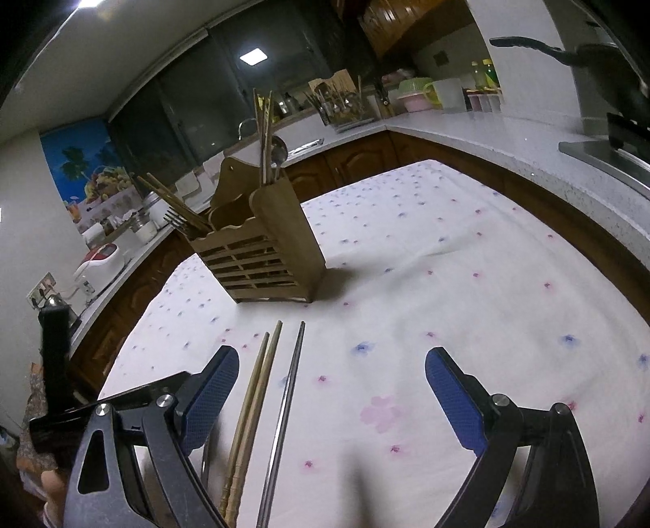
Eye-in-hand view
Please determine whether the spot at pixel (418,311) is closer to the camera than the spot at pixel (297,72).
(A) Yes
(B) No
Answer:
A
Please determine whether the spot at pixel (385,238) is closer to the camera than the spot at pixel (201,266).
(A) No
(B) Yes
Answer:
B
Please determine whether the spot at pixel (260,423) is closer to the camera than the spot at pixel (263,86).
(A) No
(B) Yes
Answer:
B
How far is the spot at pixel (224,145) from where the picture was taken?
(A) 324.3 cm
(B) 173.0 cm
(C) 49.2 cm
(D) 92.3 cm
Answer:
B
